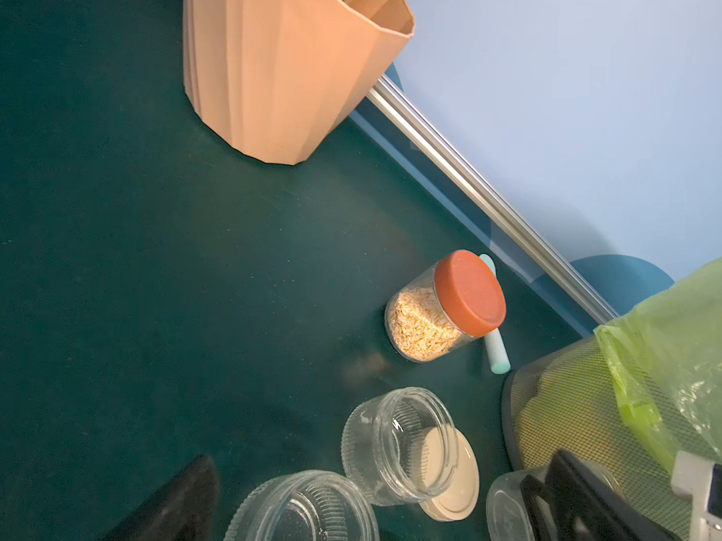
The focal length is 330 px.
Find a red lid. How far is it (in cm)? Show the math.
Pixel: (471, 296)
Edges: (448, 256), (492, 330)
Size in the image = sqrt((492 - 448)^2 + (330 - 256)^2) = 86 px
Physical size ≈ 7.1 cm
Distance = focal length * physical size / size in the image = 330 * 7.1 / 86 = 27.2 cm
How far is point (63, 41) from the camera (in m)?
0.283
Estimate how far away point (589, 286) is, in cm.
61.9
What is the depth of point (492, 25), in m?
0.407
